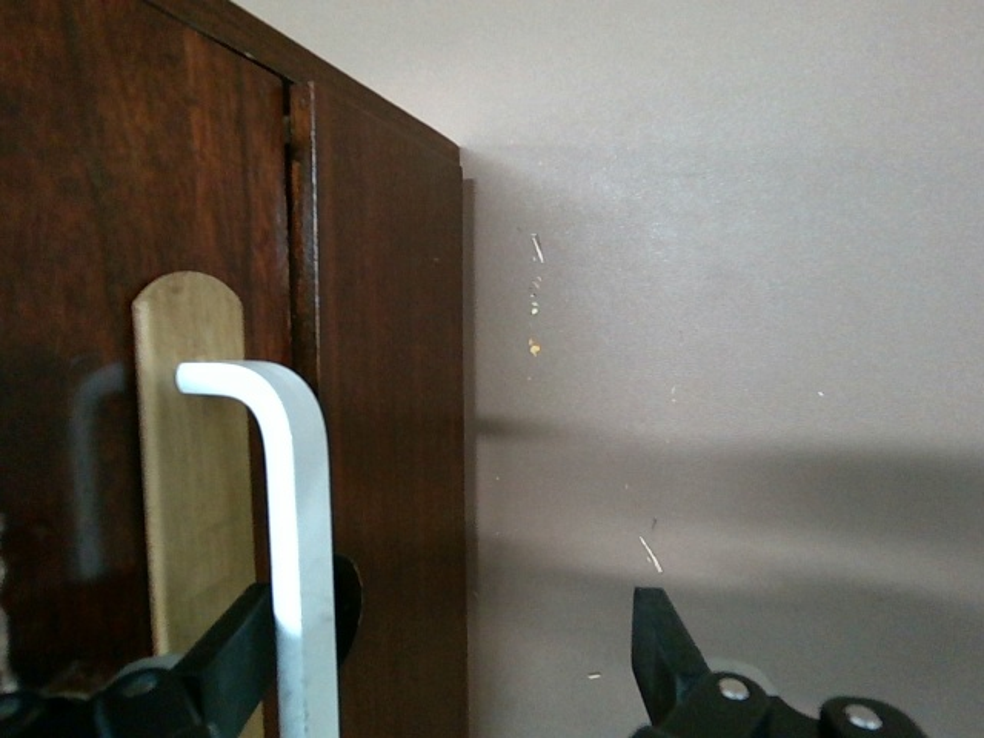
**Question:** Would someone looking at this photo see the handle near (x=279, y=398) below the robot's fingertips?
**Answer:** no

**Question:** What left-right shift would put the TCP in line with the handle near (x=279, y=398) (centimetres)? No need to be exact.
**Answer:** left 4 centimetres

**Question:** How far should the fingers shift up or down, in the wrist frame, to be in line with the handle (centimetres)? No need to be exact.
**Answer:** up 6 centimetres

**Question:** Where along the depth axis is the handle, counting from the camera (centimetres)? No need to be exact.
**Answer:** 13 centimetres

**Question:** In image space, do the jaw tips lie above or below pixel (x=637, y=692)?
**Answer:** above

